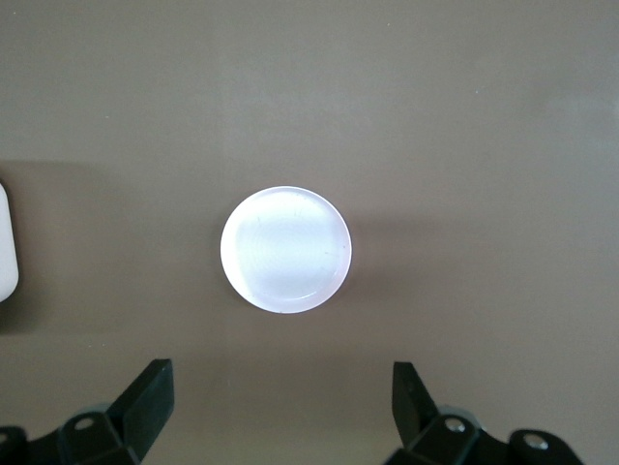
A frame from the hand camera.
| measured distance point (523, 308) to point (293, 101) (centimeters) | 46 |
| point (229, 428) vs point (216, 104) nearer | point (216, 104) |
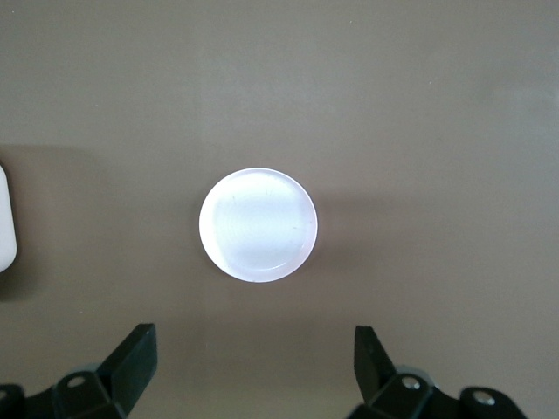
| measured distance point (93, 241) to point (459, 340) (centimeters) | 65 |
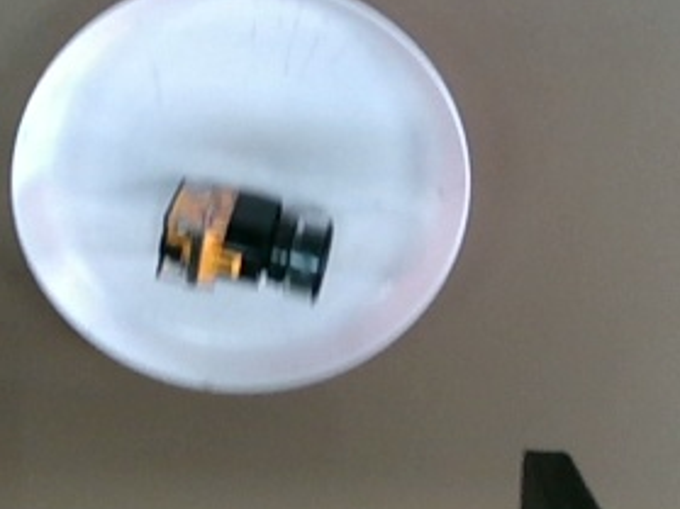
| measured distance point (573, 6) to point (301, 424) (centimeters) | 23 |
